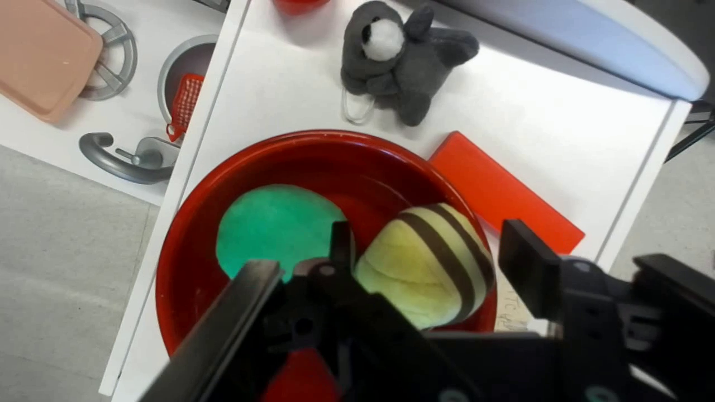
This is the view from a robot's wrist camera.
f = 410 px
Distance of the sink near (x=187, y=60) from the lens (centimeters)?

60.5 cm

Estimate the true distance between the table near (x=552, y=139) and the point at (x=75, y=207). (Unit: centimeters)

121.3 cm

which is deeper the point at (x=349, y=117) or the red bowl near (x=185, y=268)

The point at (x=349, y=117)

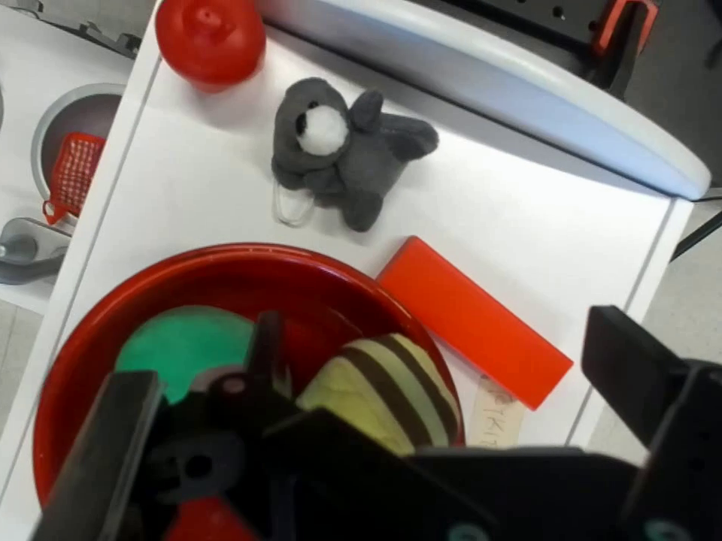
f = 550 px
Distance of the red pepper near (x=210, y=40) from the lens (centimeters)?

19.4 cm

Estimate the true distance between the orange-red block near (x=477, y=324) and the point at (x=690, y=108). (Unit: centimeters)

26.5 cm

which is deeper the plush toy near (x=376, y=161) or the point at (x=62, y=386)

The plush toy near (x=376, y=161)

